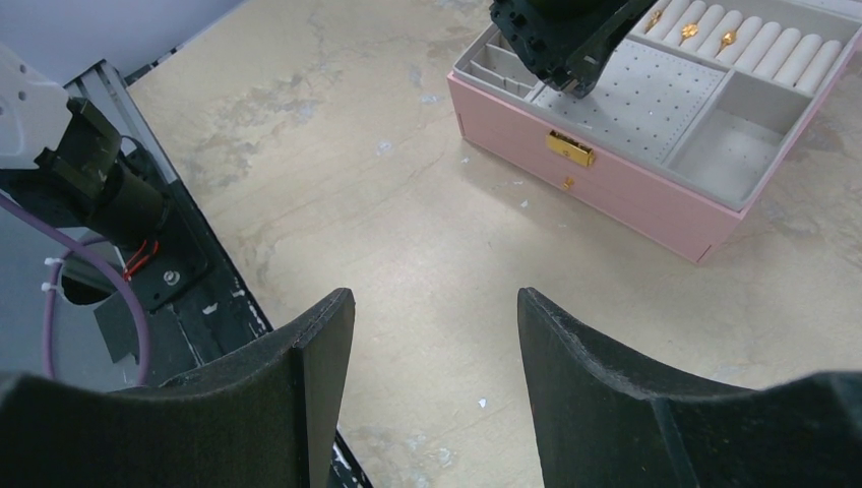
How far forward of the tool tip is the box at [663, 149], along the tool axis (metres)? 0.148 metres ahead.
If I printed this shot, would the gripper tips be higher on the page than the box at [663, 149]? Nope.
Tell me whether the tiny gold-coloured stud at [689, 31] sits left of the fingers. nope
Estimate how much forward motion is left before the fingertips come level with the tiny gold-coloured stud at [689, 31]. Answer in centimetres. Close to 25.1 centimetres.
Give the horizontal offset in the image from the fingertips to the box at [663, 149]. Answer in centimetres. Estimate: 14.7 centimetres right.
